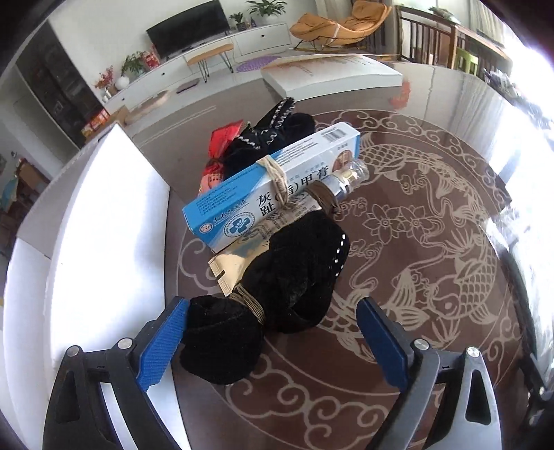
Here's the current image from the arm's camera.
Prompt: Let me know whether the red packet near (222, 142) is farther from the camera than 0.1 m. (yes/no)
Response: Yes

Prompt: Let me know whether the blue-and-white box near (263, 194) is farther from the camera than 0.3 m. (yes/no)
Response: No

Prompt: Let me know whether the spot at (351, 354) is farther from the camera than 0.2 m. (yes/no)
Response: No

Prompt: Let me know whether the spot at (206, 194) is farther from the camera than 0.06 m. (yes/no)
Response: Yes

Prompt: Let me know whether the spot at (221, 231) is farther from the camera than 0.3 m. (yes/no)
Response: No

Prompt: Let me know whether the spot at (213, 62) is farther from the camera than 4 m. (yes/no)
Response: No

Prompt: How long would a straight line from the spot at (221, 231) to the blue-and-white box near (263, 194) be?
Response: About 0.038 m

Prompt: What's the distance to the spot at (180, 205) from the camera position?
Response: About 0.198 m

